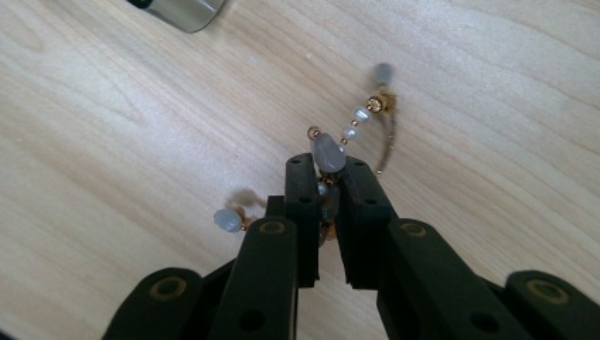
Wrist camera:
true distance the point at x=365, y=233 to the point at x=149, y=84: 106 mm
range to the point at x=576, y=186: 128 mm
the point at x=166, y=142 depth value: 131 mm
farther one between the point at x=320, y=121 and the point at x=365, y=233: The point at x=320, y=121
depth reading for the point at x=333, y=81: 123 mm
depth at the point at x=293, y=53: 122 mm
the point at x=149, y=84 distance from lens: 126 mm
